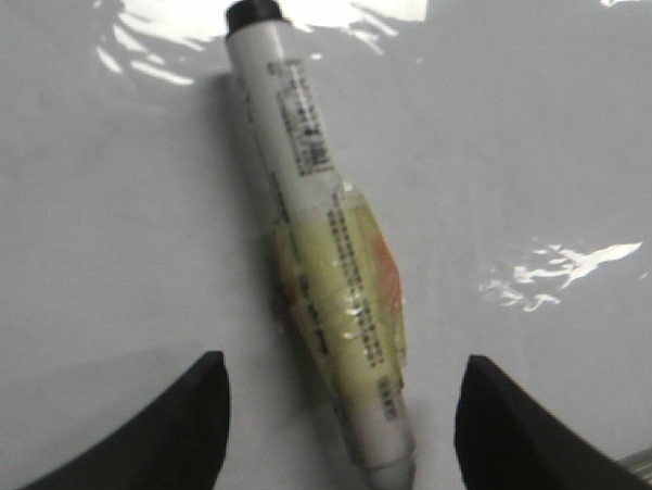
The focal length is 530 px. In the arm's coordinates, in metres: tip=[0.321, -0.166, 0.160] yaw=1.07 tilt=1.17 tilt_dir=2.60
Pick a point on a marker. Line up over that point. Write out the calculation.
Marker: at (315, 217)
Spot straight below the gripper: (345, 391)
Error right in the picture ≈ -0.011 m
Error up in the picture ≈ 0.019 m
Picture right, in the arm's axes = (cos(yaw), sin(yaw)) = (cos(1.07), sin(1.07)) = (0.480, 0.877)
Picture up, in the arm's axes = (-sin(yaw), cos(yaw)) = (-0.877, 0.480)
Move = error right * picture right + error up * picture up = -0.011 * (0.480, 0.877) + 0.019 * (-0.877, 0.480) = (-0.022, -0.001) m
Goal = tip + move = (0.321, -0.166) + (-0.022, -0.001) = (0.299, -0.167) m
Distance to move = sqrt((-0.022)^2 + (-0.001)^2) = 0.022 m
Lined up already (within 0.02 m)? 0.022 >= 0.02, so no
